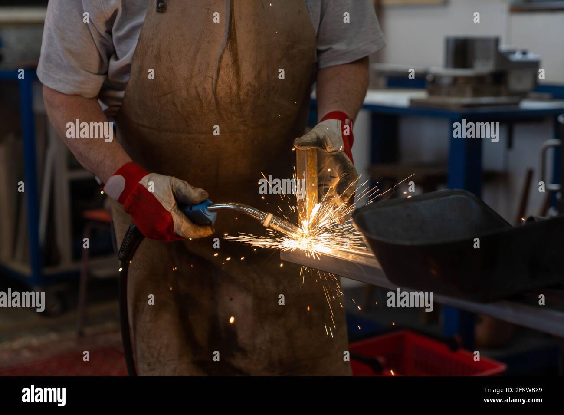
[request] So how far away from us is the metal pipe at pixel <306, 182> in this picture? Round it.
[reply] The camera is 2.5 metres from the metal pipe at pixel <306, 182>.
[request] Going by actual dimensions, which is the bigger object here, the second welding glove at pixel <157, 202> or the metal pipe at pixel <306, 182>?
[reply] the second welding glove
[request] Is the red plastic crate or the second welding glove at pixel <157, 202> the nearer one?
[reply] That would be the second welding glove.
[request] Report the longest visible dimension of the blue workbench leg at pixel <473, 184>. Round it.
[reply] 0.8 metres or so.
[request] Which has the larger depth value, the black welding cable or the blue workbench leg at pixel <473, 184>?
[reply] The more distant is the blue workbench leg.
